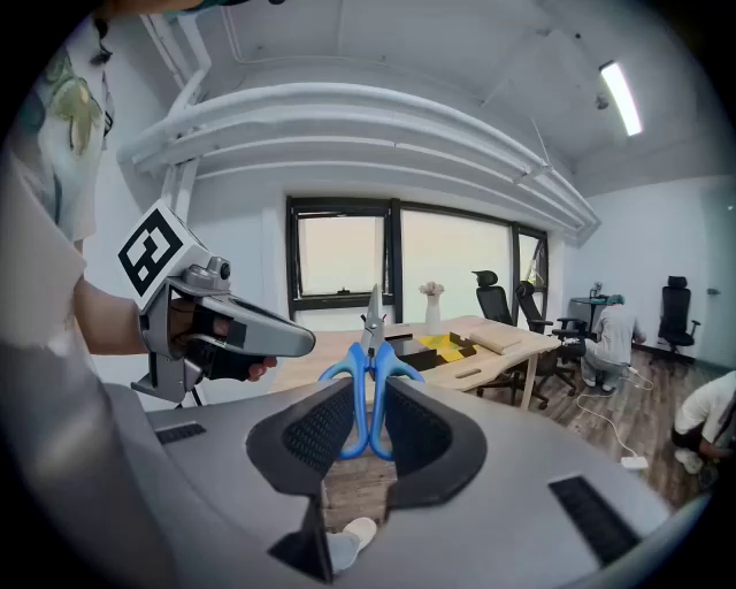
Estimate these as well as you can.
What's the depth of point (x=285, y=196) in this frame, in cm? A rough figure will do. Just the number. 124
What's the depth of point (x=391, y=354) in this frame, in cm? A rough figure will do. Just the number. 12
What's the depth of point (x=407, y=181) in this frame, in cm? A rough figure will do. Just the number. 121
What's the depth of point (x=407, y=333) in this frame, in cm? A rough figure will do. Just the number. 107
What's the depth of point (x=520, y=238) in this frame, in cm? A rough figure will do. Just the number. 199
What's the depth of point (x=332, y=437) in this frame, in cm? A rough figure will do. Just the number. 8
